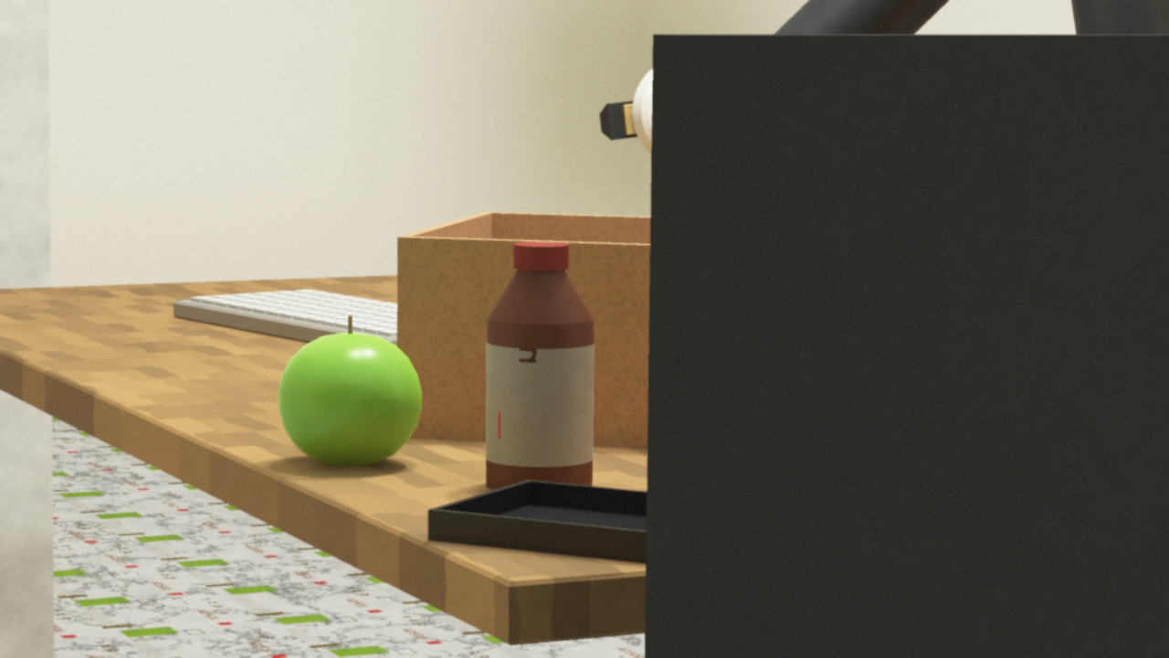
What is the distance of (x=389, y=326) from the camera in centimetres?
229.7

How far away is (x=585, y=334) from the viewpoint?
5.531ft

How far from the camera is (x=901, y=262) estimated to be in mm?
1301

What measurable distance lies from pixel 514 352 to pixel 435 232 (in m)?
0.260

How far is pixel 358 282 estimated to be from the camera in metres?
2.771

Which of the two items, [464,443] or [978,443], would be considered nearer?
[978,443]

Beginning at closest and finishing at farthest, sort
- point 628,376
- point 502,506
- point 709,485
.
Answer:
point 709,485, point 502,506, point 628,376

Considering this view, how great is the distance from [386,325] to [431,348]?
0.439 m

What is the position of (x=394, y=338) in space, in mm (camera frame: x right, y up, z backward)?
(-136, -7, -2253)

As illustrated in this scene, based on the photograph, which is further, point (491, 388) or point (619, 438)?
point (619, 438)

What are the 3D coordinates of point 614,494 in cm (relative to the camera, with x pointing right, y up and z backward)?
(1.5, -8.5, -161.1)

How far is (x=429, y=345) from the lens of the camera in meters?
1.867

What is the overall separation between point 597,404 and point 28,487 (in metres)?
1.348

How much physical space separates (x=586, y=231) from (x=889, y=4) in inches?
10.58

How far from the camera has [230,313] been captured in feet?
7.927

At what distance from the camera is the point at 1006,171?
1.318 meters

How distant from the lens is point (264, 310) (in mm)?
2395
